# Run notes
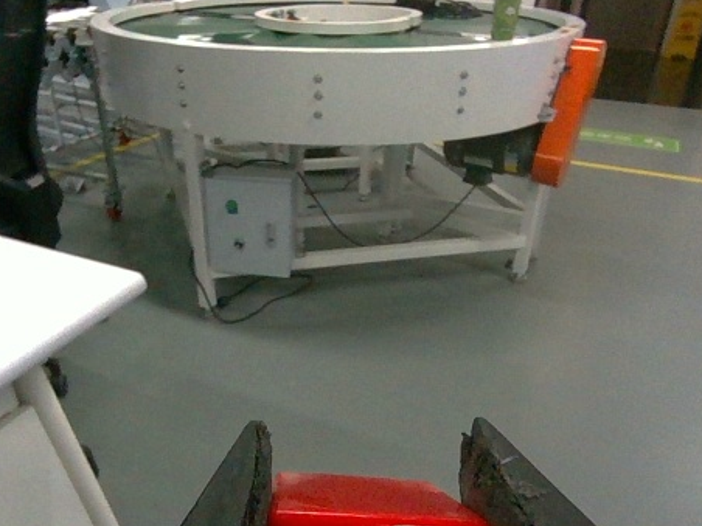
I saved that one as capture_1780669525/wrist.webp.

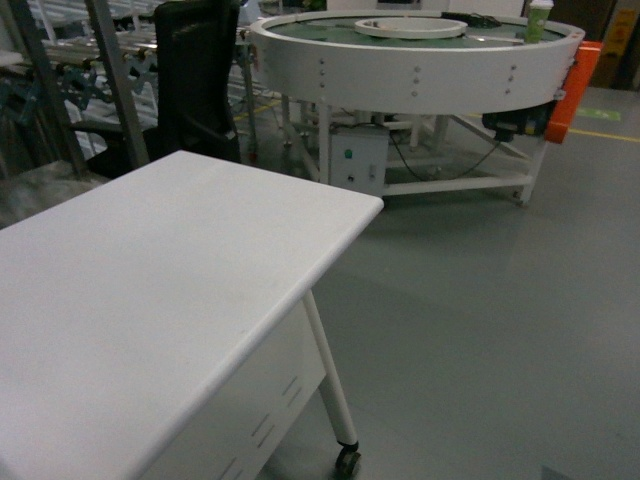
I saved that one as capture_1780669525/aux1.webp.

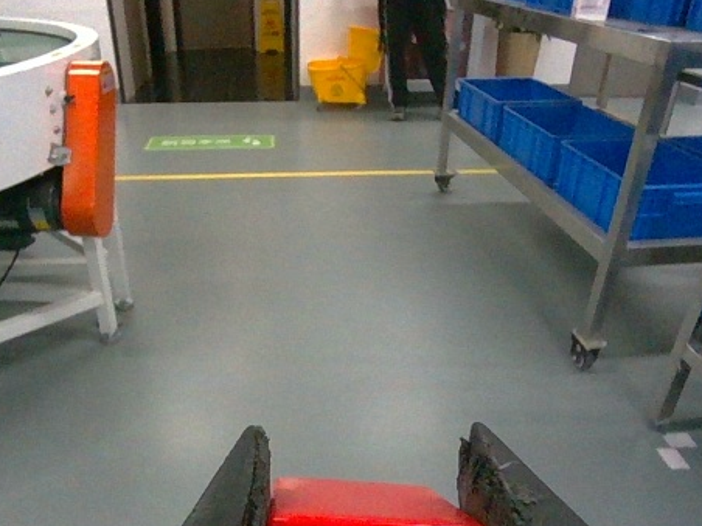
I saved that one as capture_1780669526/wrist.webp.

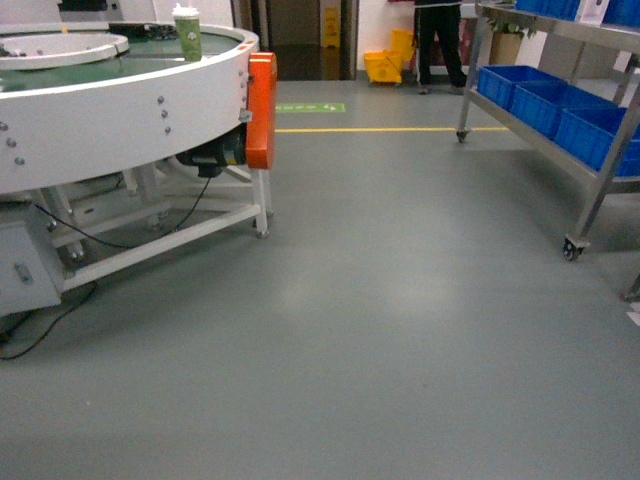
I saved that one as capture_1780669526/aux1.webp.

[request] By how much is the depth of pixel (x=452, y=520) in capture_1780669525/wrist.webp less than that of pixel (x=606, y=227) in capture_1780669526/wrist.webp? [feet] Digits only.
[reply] 5.6
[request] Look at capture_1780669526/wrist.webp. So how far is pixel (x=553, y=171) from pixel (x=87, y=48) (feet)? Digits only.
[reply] 4.8
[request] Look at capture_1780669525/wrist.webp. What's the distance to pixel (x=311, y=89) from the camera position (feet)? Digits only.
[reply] 5.3
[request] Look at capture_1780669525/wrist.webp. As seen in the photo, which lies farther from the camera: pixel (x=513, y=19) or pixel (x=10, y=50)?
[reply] pixel (x=513, y=19)
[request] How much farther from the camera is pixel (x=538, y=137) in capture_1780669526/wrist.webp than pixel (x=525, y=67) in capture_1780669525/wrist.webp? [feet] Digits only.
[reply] 1.2
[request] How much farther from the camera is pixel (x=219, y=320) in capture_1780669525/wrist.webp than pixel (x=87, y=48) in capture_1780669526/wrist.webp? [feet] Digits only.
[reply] 1.0
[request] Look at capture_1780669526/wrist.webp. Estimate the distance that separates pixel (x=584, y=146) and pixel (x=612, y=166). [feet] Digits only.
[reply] 0.4
